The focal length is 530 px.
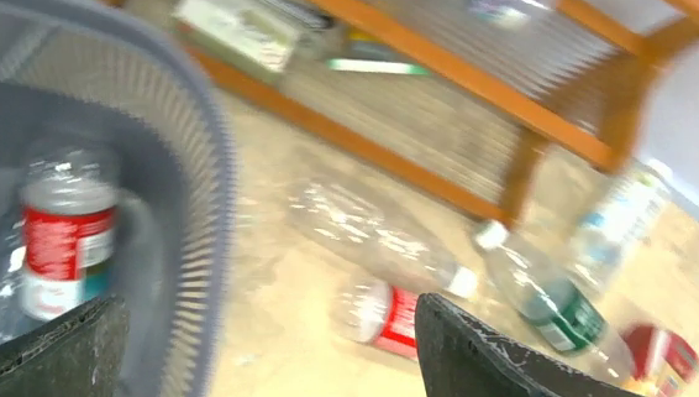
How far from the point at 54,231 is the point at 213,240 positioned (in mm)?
167

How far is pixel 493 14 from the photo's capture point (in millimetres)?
456

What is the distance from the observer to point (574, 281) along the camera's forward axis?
0.608 m

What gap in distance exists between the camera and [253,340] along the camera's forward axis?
1.692ft

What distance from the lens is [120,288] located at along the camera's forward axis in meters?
0.473

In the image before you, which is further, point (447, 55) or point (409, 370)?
point (409, 370)

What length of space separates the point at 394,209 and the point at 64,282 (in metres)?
0.351

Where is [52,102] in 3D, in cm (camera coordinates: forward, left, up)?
(31.9, 18.7, 6.1)

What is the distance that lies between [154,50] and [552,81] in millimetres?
525

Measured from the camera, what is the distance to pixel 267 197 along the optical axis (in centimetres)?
54.7

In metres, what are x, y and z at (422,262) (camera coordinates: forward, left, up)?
(0.597, -0.079, -0.071)

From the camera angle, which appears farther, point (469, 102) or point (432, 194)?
point (469, 102)

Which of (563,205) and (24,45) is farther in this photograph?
(563,205)

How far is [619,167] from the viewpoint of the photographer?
0.501 metres

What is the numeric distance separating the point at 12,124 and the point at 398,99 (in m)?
0.400

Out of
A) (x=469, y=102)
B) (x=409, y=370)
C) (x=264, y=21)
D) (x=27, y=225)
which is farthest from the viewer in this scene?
(x=469, y=102)

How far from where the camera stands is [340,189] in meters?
0.578

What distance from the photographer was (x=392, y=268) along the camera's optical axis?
1.912 ft

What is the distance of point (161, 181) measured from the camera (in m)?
0.401

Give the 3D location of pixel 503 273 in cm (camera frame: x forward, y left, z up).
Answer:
(61.6, -17.1, -8.5)

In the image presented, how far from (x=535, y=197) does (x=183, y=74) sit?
52.5cm

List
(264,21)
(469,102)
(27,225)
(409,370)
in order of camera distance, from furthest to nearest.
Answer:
(469,102) > (409,370) > (264,21) > (27,225)
